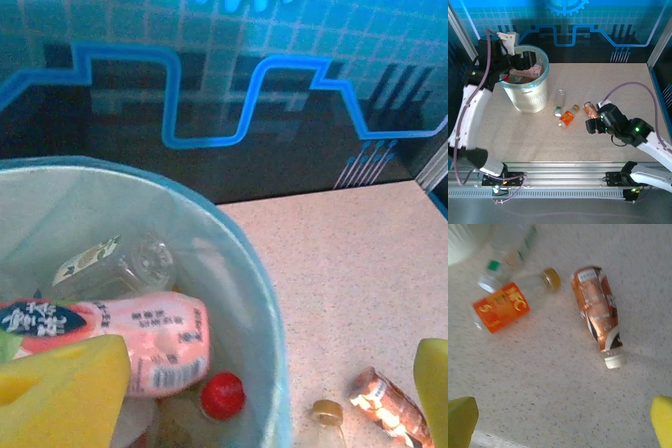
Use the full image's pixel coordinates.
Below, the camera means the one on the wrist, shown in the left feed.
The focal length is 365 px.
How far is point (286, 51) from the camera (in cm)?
48.3
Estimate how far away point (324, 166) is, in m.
0.726
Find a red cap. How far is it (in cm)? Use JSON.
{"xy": [221, 395], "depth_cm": 25.4}
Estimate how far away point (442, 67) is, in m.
0.628
